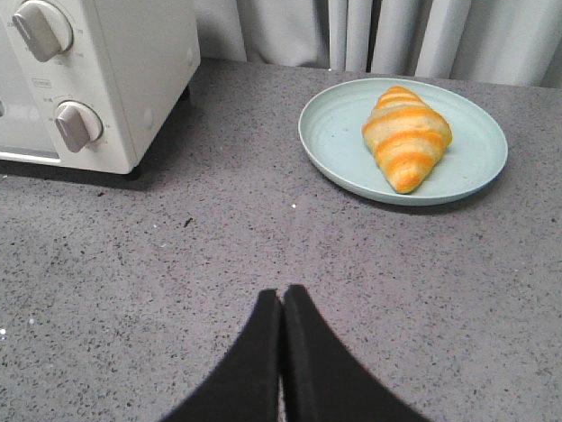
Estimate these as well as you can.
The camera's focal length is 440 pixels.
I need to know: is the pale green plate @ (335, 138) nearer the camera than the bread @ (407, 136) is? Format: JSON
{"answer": false}

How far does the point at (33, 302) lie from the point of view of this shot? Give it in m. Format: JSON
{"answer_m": 0.325}

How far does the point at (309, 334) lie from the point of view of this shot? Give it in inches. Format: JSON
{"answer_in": 3.4}

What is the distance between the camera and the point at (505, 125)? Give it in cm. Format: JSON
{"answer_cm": 49.3}

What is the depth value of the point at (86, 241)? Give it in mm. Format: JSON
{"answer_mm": 367}

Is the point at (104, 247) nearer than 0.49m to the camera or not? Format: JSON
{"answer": true}

